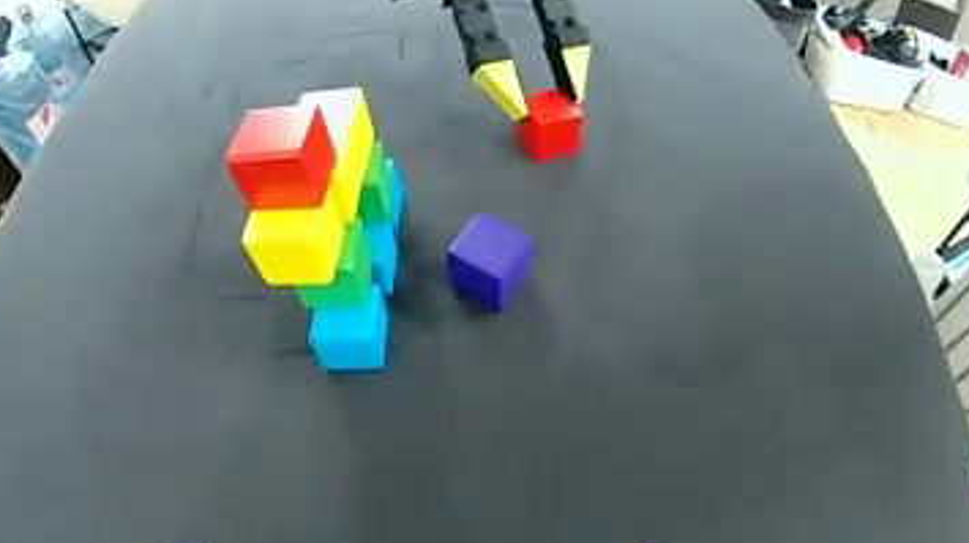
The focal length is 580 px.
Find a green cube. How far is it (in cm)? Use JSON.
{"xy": [348, 290], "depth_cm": 25.0}
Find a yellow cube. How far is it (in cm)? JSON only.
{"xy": [293, 246], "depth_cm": 21.2}
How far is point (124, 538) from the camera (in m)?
0.253
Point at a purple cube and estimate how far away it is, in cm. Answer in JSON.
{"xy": [492, 249], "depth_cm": 26.9}
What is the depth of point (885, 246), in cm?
27.5
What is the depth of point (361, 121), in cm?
24.7
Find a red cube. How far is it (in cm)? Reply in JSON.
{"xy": [279, 151], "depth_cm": 19.2}
